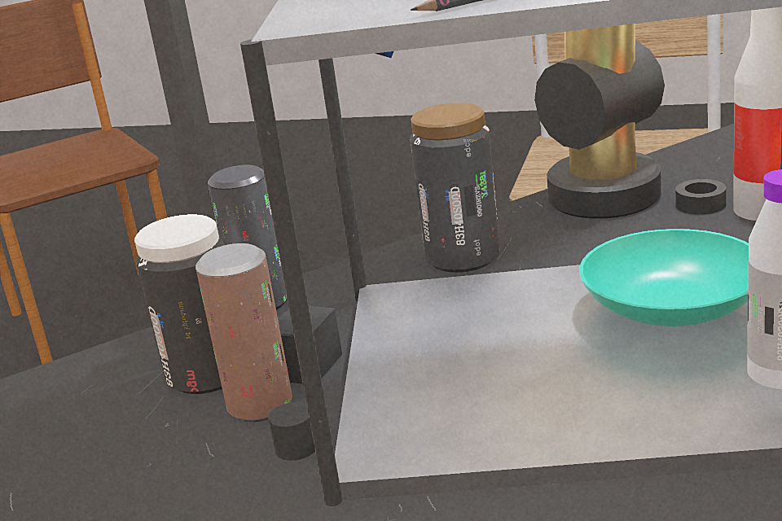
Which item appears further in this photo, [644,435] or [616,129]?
[616,129]

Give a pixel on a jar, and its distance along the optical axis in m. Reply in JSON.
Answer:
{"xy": [179, 299], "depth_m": 0.866}

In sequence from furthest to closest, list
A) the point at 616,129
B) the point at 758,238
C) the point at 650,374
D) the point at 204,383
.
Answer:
1. the point at 616,129
2. the point at 204,383
3. the point at 650,374
4. the point at 758,238

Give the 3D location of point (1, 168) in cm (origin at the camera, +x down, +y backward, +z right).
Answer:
(-24.6, -291.3, -103.8)

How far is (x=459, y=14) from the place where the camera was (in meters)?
0.619

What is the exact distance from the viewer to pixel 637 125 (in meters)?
3.976

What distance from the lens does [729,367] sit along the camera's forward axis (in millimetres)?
818

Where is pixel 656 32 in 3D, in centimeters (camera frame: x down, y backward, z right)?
(-50.5, -242.8, 58.8)

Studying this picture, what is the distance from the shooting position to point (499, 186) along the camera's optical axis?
3.604m

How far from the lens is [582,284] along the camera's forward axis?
97.1cm

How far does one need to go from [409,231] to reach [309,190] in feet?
1.902

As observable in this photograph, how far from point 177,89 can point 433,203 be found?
1499mm

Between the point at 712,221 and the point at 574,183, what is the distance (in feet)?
0.471

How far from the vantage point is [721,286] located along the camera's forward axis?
92.2 cm

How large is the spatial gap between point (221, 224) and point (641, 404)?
0.416 metres

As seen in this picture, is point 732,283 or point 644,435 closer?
point 644,435

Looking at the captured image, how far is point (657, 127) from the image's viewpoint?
393.3cm

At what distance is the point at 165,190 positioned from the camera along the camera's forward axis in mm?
3975

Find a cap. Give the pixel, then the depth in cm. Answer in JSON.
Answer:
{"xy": [292, 431], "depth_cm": 79.4}
